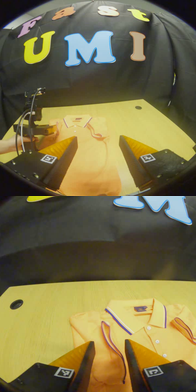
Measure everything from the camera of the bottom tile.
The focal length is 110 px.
Operator: Which is farther out, the spot at 62,343 or the spot at 36,264?
[1] the spot at 36,264 [2] the spot at 62,343
Robot: 1
Operator: Give me the depth of the spot at 38,319.
[1] 115 mm [2] 232 mm
Robot: 2
Operator: I'd like to know the distance between the orange knit polo shirt at 148,336 and the pale wood-grain table at 36,330.
[1] 251 mm [2] 516 mm [3] 1058 mm [4] 123 mm
Robot: 1
Operator: Which is nearer to us in this shot, the orange knit polo shirt at 148,336 or the spot at 110,353?
[1] the spot at 110,353 [2] the orange knit polo shirt at 148,336
Robot: 1
Operator: From where this photo was taken, how far away is the pale wood-grain table at 36,330?
[1] 203 mm [2] 144 mm
Robot: 1
Operator: Work out whether the spot at 49,248 or the spot at 109,329 is the more distant one.
[1] the spot at 109,329 [2] the spot at 49,248
Robot: 2
Operator: Give me the direct distance from the spot at 62,343 to the spot at 153,308.
[1] 246 mm [2] 1010 mm [3] 499 mm [4] 2047 mm
Robot: 1
